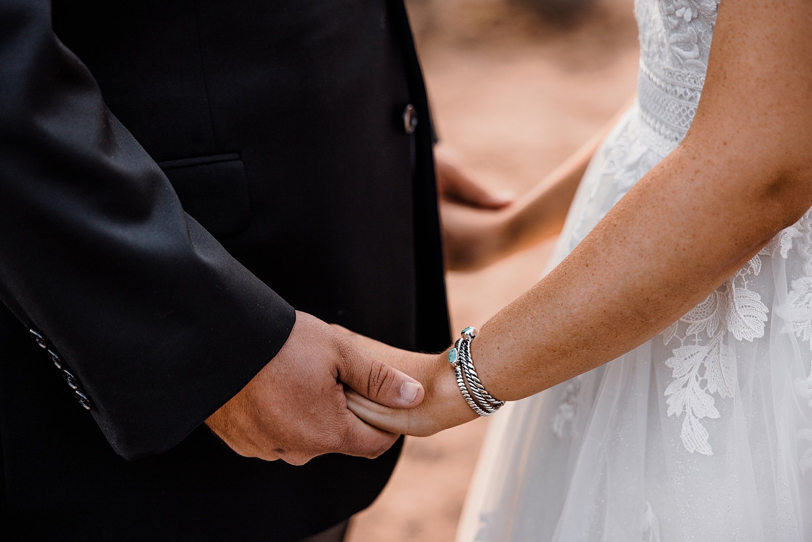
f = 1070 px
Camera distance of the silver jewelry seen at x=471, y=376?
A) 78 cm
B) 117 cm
A

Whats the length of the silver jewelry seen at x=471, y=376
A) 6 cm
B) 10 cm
A

